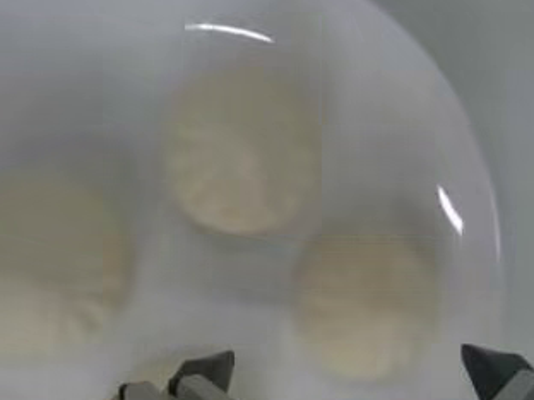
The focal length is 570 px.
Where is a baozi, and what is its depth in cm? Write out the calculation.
Location: (363, 303)
Endpoints: (366, 233), (366, 378)
Size in the image = 378 - 233 = 145 px
Actual size ≈ 8.1 cm
Distance = focal length · actual size / size in the image = 570 · 8.1 / 145 = 31.8 cm
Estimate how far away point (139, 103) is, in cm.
26.3
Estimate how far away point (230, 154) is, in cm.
28.1
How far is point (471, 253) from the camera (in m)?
0.321
